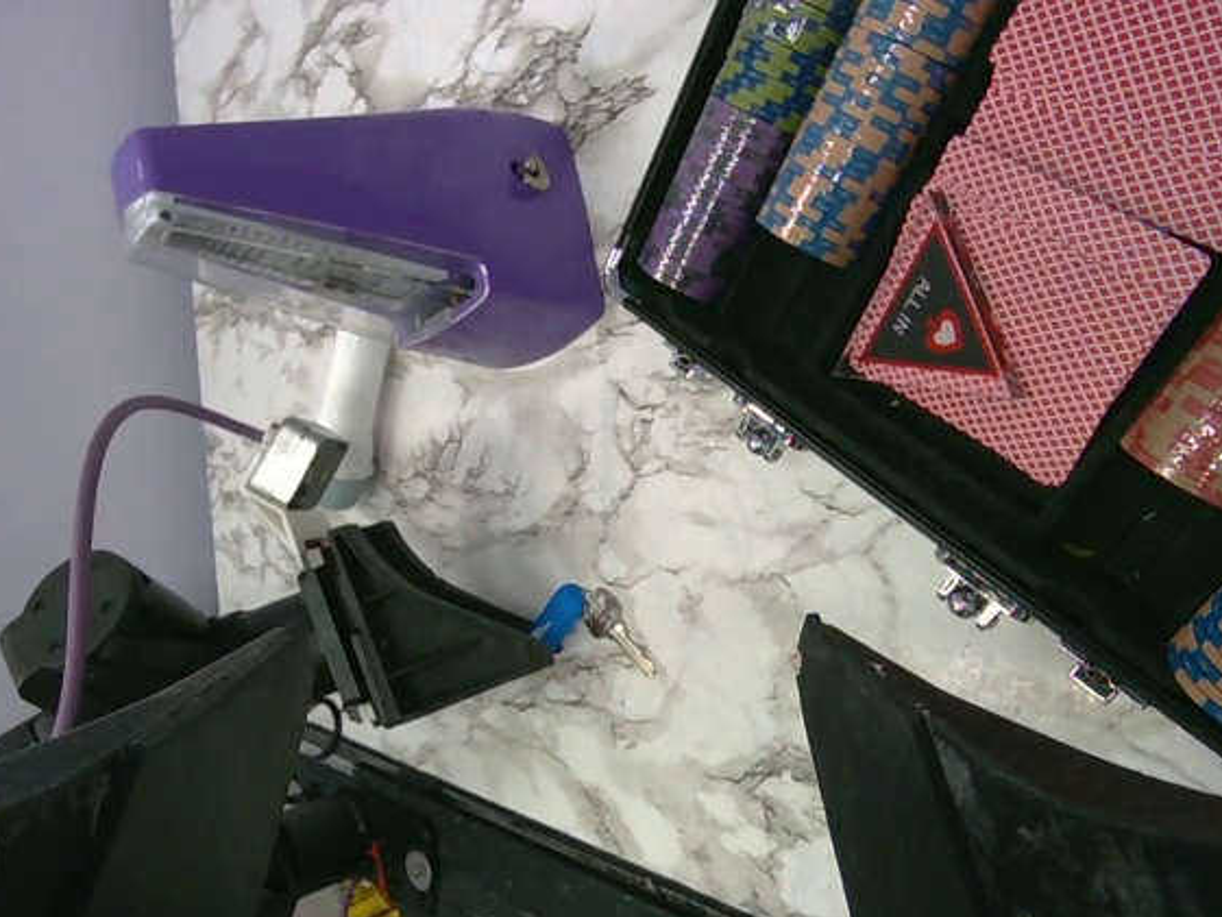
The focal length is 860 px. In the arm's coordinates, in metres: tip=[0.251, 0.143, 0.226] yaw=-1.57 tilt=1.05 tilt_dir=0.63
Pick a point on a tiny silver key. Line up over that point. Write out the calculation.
Tiny silver key: pixel (604, 608)
Where the gripper would land: (958, 551)
Error right in the picture ≈ -0.197 m
Error up in the picture ≈ -0.048 m
Picture right, in the arm's axes = (cos(yaw), sin(yaw)) = (cos(-1.57), sin(-1.57)) = (0.001, -1.000)
Picture up, in the arm's axes = (-sin(yaw), cos(yaw)) = (1.000, 0.001)
Move = error right × picture right + error up × picture up = -0.197 × (0.001, -1.000) + (-0.048) × (1.000, 0.001) = (-0.048, 0.197) m
Goal = tip + move = (0.251, 0.143) + (-0.048, 0.197) = (0.203, 0.340) m
Length of the move = √((-0.048)² + 0.197²) = 0.203 m
Lined up already (within 0.02 m)? 0.203 ≥ 0.02, so no
